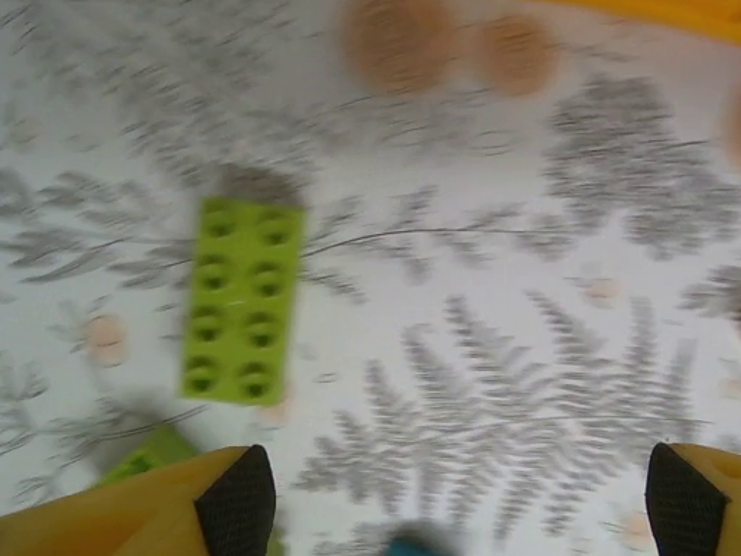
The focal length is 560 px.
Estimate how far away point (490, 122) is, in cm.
19.9
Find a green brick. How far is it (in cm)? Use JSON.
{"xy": [165, 448], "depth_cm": 18.0}
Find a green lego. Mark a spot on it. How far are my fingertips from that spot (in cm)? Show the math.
Where the fingertips would meet: at (462, 471), depth ≈ 9.4 cm
Green lego: at (249, 246), depth ≈ 17.1 cm
Ahead = object depth − fingertip depth = 17.1 − 9.4 = 7.7 cm
Right of the fingertips ≈ -6.3 cm
Down from the fingertips ≈ -4.0 cm
Distance = √(ahead² + right² + down²) = √(7.7² + (-6.3)² + (-4.0)²) = 10.7 cm
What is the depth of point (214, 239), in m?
0.169
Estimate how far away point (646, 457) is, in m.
0.225
